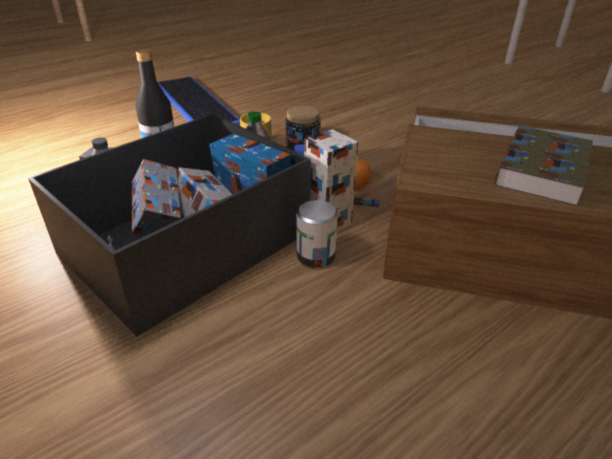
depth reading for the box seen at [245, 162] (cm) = 93.2
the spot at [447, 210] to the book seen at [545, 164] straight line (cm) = 17.4
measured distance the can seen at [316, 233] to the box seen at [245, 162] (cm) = 19.9
